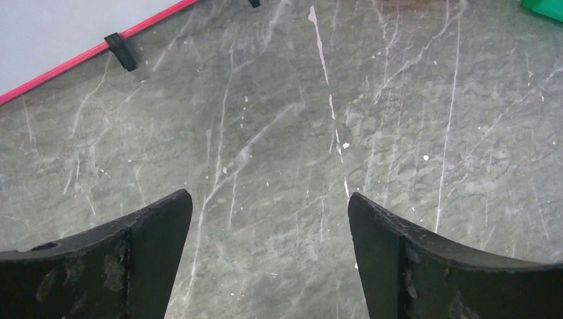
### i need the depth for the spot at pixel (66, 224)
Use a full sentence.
The spot at pixel (66, 224) sits 272 mm from the camera.

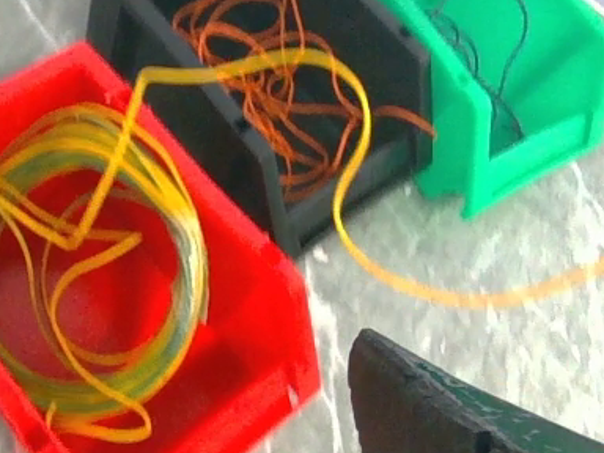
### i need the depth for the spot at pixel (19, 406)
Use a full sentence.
The spot at pixel (19, 406) sits 207 mm from the camera.

